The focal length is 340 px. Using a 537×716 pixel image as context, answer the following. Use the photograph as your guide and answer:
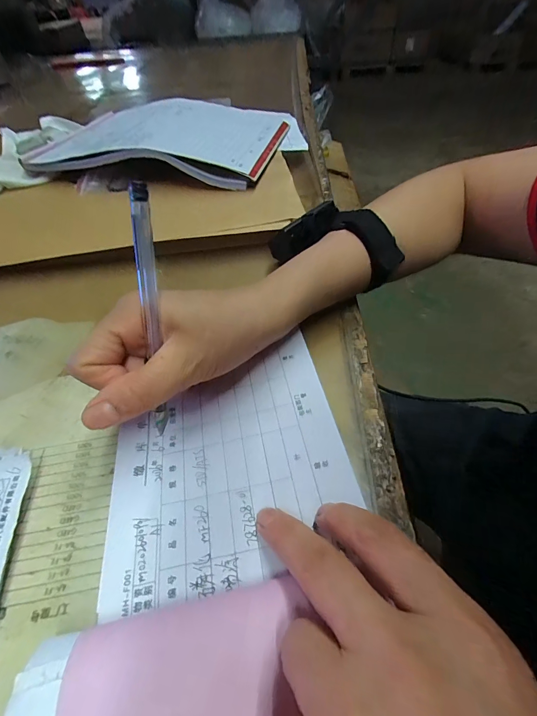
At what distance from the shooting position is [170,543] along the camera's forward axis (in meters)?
0.166

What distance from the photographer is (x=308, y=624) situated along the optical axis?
0.116 metres

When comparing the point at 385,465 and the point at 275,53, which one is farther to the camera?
the point at 275,53

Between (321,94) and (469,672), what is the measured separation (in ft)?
3.335

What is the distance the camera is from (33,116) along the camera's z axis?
0.930 metres

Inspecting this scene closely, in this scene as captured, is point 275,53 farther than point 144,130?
Yes

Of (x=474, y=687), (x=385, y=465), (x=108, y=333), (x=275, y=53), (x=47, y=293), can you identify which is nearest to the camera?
(x=474, y=687)

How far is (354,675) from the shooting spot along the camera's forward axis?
8.9 centimetres

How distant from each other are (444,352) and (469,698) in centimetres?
137.7

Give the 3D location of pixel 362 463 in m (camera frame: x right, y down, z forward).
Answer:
(0.054, 0.061, 0.195)

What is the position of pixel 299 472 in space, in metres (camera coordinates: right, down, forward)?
(0.017, 0.063, 0.184)

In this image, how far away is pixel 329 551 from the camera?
0.420ft

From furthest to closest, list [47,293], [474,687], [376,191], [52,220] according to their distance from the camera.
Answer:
[376,191] > [52,220] > [47,293] > [474,687]

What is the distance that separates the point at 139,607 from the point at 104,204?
38.0cm

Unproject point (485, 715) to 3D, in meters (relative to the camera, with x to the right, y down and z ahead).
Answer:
(0.048, 0.080, 0.075)

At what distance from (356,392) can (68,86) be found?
134.6cm

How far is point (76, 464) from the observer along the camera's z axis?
203mm

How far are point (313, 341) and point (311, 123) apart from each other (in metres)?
0.492

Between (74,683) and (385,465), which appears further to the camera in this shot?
(385,465)

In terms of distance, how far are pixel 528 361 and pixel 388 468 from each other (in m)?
1.366

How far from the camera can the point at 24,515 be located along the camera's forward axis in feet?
0.603

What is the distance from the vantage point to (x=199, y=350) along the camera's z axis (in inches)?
7.16

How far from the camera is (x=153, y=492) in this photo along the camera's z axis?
0.183 m
